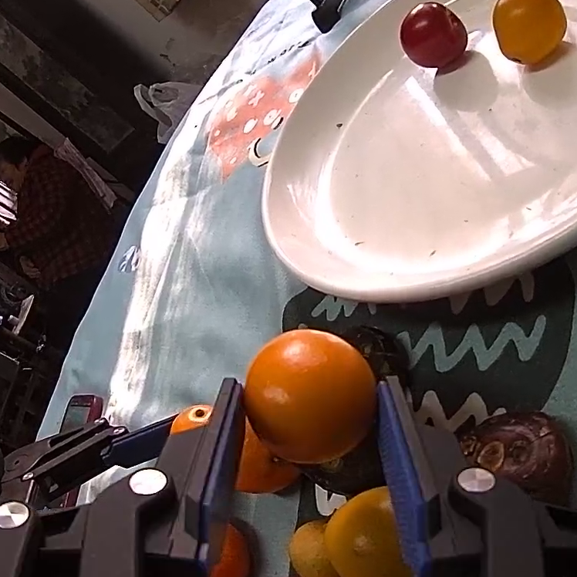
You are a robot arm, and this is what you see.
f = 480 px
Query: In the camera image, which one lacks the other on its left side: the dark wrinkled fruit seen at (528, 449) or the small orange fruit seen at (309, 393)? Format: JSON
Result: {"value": "the small orange fruit"}
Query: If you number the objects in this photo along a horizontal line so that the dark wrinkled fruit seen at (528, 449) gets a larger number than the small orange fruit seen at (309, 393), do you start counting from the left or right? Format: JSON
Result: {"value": "left"}
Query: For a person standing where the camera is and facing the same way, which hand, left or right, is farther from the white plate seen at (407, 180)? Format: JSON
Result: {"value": "left"}
